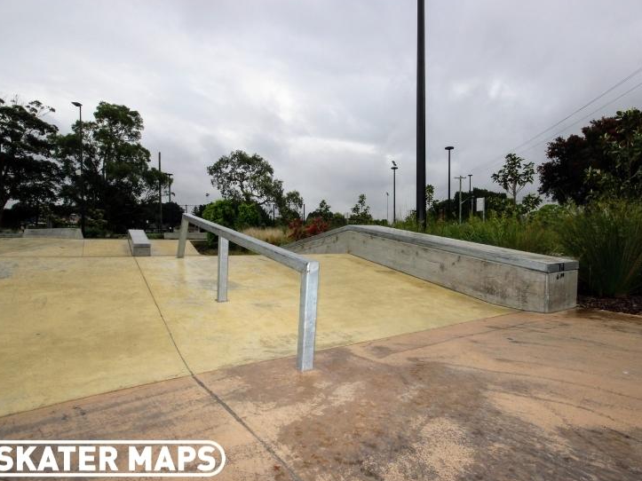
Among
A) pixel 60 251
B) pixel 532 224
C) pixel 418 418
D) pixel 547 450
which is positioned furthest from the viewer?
pixel 60 251

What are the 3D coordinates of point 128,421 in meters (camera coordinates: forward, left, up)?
(1.78, 0.90, -0.85)

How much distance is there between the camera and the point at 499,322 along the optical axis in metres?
3.55

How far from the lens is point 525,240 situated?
18.5ft

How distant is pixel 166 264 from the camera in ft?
19.5

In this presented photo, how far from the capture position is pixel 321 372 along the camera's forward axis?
7.70 feet

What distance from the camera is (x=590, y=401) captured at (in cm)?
186

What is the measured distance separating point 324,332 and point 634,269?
13.3 ft

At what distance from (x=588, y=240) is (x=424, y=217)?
3.35 m

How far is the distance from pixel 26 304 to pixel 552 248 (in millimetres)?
6776

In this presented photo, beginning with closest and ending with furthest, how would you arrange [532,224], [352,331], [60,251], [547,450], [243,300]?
[547,450]
[352,331]
[243,300]
[532,224]
[60,251]

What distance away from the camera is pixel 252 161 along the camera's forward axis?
31964 millimetres

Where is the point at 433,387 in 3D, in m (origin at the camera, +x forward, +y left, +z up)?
(2.08, -0.66, -0.85)

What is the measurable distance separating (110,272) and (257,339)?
3.11m

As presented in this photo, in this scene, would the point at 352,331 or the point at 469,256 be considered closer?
the point at 352,331

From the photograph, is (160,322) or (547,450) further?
(160,322)

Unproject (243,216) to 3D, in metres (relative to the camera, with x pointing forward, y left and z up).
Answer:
(14.65, 2.97, 0.90)

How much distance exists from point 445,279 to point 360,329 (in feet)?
7.46

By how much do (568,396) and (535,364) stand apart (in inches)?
19.0

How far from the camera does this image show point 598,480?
1.29 metres

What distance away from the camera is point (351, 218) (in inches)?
772

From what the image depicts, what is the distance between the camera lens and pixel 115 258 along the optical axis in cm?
611

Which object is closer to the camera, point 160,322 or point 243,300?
point 160,322
